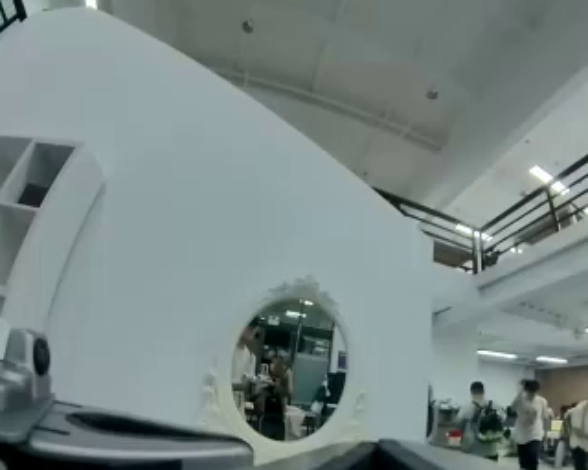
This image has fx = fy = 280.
**In this picture, how far from the camera is pixel [331, 414]?**
0.95 meters

**How far does the camera sit from pixel [436, 92]?**
3.83 meters

**Ranking pixel [241, 140] and pixel [311, 120] by distance from the camera, which comes out farther?**
Pixel [311, 120]

**Pixel [546, 366] is it farther from camera than pixel [296, 235]? Write 1 for yes and 0 for no.**
1

**Find the distance between pixel [241, 272] and the camera.**
1.17 meters

**Measure the straight-line distance from pixel [546, 366] to pixel [241, 272].**
5.72 meters

